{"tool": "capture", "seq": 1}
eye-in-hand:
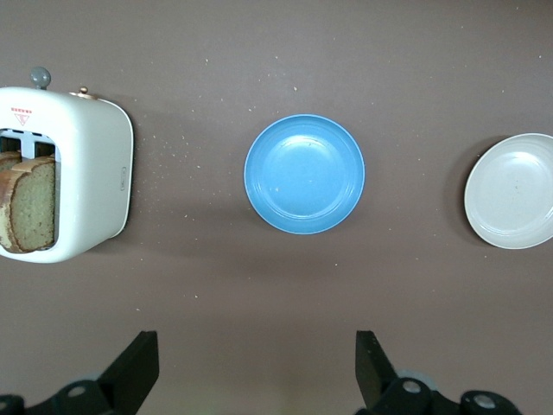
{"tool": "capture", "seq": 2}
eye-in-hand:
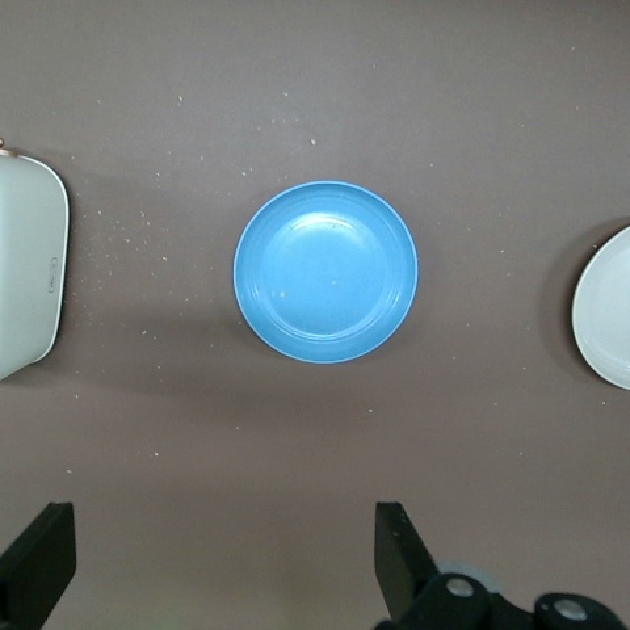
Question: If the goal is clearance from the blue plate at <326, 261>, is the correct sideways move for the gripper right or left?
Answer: left

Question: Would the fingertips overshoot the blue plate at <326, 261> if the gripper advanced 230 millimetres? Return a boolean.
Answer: false

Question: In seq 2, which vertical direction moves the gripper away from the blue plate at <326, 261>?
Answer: down

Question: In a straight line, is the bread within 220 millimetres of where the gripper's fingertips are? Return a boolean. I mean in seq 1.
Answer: false

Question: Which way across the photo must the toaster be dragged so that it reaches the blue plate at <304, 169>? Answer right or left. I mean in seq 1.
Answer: right

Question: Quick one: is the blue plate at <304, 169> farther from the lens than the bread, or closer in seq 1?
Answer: farther

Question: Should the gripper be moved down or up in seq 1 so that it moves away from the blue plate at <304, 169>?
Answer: down

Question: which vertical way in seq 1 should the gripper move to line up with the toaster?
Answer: up

